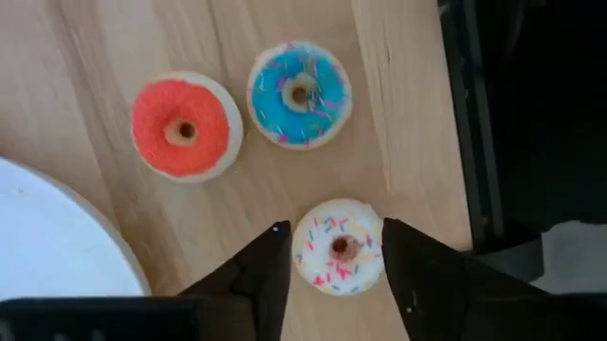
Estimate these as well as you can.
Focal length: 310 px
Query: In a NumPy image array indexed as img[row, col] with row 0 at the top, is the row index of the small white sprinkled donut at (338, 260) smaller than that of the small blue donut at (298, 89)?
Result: no
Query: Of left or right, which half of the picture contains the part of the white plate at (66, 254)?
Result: left
